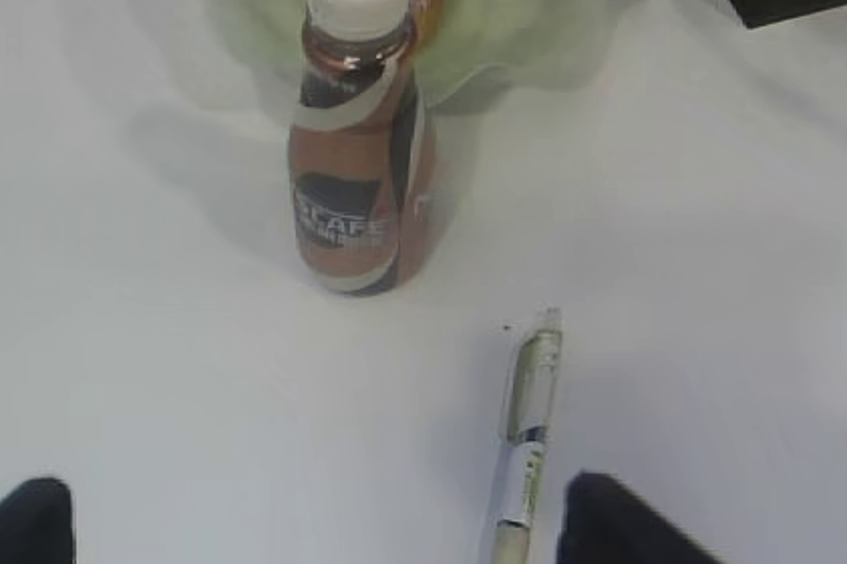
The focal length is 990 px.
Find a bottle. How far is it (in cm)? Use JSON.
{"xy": [361, 148], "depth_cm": 34.1}
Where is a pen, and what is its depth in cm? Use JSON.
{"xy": [530, 387], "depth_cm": 39.3}
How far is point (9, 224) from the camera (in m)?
0.455
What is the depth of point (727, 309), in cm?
41.2
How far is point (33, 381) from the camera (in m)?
0.415
